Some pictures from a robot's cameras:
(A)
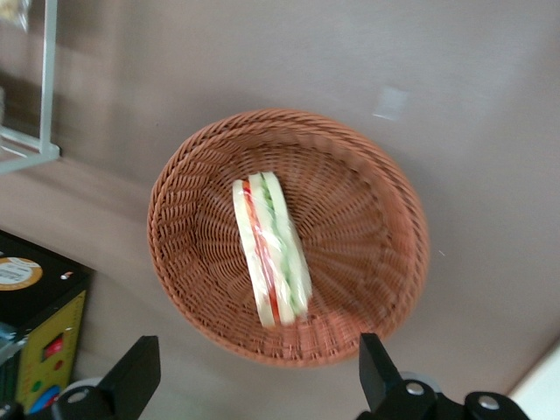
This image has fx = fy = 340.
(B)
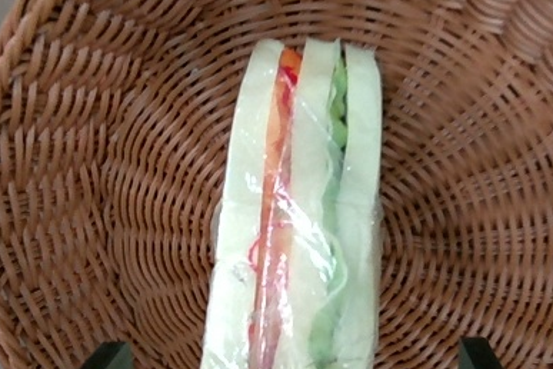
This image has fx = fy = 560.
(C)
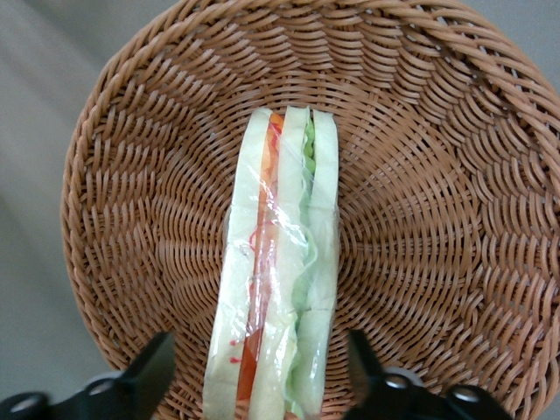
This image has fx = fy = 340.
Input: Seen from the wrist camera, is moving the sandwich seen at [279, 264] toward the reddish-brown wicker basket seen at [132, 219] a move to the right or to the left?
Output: left
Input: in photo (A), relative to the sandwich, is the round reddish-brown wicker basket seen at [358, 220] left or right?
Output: right
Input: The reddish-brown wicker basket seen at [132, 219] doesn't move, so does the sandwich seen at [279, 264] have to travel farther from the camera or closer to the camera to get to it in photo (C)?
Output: farther
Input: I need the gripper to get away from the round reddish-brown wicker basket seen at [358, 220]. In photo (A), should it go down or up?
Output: down
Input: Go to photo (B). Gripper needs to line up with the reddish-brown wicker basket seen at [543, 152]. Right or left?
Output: right
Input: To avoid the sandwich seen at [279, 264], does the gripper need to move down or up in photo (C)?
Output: down
